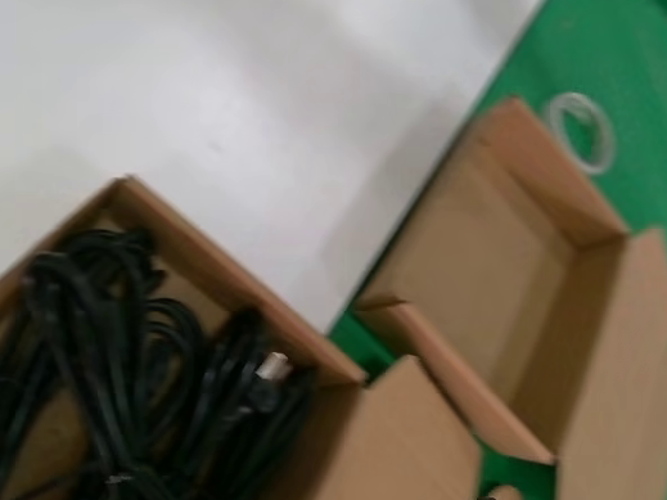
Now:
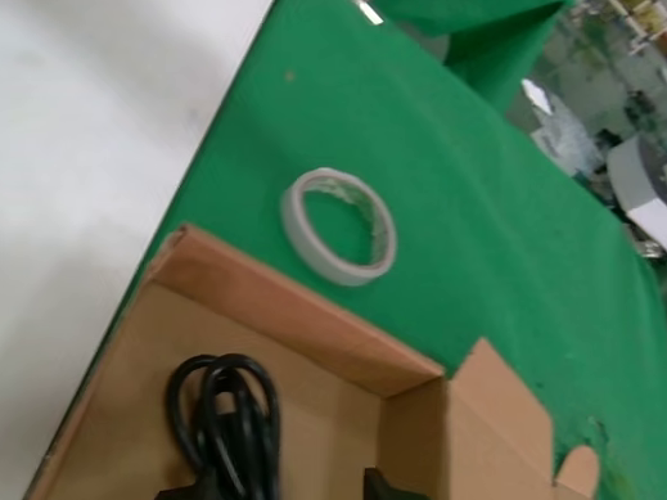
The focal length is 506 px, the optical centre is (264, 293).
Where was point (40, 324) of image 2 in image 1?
[422, 129]
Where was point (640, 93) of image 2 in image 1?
out of view
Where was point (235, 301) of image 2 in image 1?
[516, 152]
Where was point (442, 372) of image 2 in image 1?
[628, 233]
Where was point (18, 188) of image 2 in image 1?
[420, 54]
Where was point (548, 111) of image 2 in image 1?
out of view
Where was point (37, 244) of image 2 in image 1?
[425, 88]
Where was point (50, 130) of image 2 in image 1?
[436, 26]
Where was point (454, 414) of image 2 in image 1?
[628, 258]
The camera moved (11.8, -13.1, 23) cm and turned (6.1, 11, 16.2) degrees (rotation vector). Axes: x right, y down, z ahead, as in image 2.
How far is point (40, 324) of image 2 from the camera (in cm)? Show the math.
In image 1: (422, 129)
Lens distortion: small
With the camera's turn undone = (422, 129) rotated by (-6.1, -11, -16.2) degrees = (277, 169)
Shift in x = 277 - 40 = 237 px
Pixels from centre = 277 - 264 = 13 px
Depth = (focal length * move right - pixels from centre * move ahead) / shift = (506 * 11.8 - 13 * 23) / 237 = (5970.8 - 299) / 237 = 5671.8 / 237 = 23.9 cm
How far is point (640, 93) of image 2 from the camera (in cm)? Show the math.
In image 1: out of view, so can't triangulate
Depth: about 424.1 cm
